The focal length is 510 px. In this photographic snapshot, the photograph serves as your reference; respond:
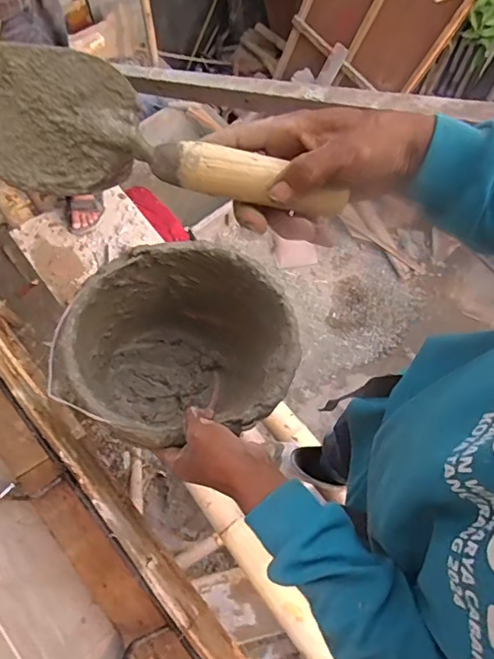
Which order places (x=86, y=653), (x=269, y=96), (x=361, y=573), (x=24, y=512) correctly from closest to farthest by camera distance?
(x=361, y=573), (x=86, y=653), (x=24, y=512), (x=269, y=96)

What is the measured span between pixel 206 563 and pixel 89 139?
76.33 inches

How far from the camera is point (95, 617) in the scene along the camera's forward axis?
54.5cm

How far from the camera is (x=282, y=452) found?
129.1cm

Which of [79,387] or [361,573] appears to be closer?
[361,573]

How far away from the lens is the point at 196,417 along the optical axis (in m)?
0.466

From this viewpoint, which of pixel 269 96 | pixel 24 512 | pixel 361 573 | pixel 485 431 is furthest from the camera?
pixel 269 96

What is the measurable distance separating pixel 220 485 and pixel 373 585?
146mm

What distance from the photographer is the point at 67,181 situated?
0.352m

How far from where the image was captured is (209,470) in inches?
17.37

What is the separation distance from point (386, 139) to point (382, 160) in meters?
0.015

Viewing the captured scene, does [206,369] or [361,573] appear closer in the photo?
[361,573]

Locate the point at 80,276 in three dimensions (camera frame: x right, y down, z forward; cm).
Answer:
(-49.3, -15.8, 150.1)

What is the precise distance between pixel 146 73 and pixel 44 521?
0.910 metres

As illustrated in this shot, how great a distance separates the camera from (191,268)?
603 mm

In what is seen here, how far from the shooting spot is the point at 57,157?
1.123 ft

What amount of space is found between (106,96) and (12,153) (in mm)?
72

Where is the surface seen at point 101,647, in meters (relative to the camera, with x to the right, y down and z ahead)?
(-0.146, 0.319, 0.508)

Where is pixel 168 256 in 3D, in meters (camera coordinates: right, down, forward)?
(-0.089, -0.083, 0.577)

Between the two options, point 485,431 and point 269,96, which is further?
point 269,96

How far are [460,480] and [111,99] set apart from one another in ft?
1.044

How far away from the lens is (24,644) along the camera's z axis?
40.2 cm

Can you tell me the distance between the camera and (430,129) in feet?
1.140
